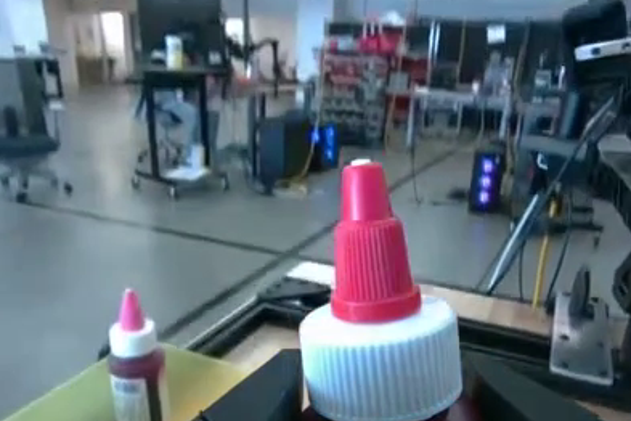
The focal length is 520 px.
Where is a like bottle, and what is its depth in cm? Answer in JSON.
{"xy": [132, 375], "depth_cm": 32.2}
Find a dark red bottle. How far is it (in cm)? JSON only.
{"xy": [373, 359], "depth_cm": 7.7}
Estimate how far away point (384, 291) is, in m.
0.08
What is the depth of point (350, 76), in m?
5.12
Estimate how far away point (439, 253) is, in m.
3.19
